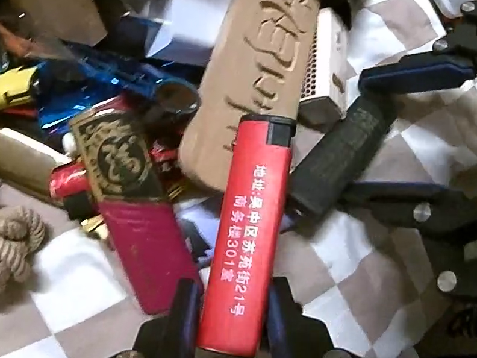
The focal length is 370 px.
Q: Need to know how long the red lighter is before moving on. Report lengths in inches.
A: roughly 2.8 in
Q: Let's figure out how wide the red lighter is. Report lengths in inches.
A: roughly 0.7 in
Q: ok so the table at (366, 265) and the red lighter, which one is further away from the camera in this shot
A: the table
